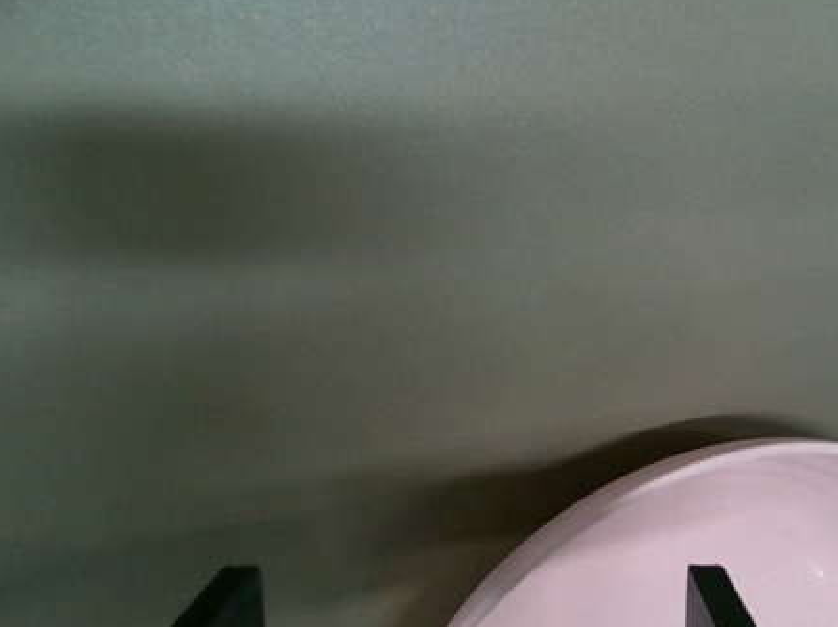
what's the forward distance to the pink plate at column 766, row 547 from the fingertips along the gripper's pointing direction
approximately 2.3 in
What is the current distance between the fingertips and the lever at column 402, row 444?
no lever visible
